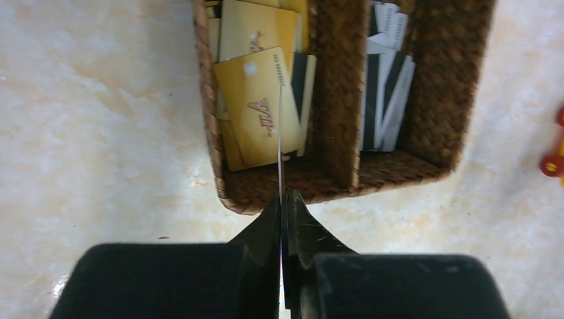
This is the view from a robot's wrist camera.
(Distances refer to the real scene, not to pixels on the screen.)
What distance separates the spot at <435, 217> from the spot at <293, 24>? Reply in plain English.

11.2 inches

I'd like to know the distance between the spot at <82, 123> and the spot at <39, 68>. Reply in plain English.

Roughly 1.7 inches in a straight line.

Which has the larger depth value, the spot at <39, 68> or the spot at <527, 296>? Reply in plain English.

The spot at <527, 296> is more distant.

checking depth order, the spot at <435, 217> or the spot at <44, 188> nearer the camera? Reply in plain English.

That would be the spot at <44, 188>.

